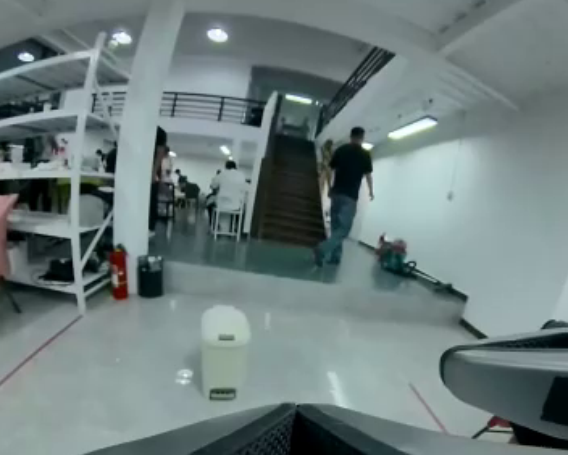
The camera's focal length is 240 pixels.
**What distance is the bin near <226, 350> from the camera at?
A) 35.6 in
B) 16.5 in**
A)

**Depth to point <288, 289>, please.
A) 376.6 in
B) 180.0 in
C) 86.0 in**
C)

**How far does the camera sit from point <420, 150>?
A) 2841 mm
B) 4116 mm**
B)

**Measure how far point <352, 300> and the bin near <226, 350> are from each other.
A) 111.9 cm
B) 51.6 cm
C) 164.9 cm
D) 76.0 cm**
C)

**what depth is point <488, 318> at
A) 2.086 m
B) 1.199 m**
A)

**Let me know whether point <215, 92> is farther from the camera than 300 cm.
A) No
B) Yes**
B)

